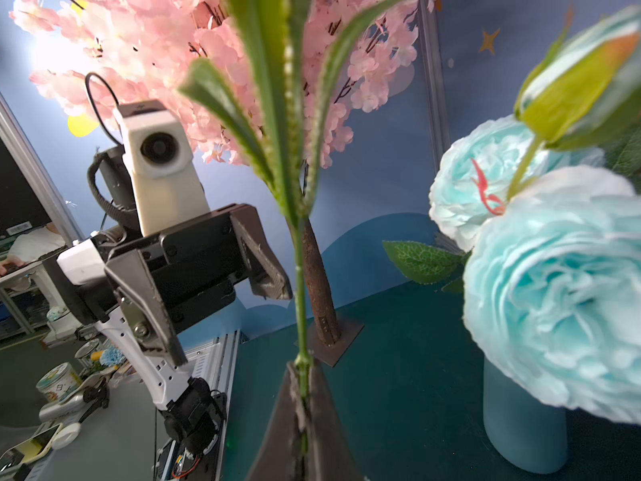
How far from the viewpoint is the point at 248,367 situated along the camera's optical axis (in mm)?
746

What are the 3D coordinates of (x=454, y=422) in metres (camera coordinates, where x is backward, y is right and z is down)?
(-0.519, 0.235, 0.302)

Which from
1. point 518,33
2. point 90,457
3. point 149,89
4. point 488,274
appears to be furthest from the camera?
point 90,457

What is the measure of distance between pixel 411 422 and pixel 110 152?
60.9cm

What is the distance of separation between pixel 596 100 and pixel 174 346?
0.179 metres

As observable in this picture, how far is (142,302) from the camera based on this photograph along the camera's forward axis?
13.9 centimetres

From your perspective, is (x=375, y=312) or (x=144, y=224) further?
(x=375, y=312)

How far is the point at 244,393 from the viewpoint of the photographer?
67.6cm

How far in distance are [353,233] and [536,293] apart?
750 millimetres

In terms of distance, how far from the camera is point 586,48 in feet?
0.235

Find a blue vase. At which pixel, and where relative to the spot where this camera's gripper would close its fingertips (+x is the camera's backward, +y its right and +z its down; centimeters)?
(525, 424), offset (-28.9, 27.1, 17.6)

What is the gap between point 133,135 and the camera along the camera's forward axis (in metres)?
0.142

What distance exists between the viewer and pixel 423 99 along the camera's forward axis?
2.490ft

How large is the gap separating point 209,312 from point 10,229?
993 millimetres

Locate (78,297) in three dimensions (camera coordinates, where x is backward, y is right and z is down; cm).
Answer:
(-30.3, -29.3, 6.4)

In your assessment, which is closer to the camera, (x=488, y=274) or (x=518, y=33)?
(x=488, y=274)

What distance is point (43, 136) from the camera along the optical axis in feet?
2.060

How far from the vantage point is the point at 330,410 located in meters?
0.077
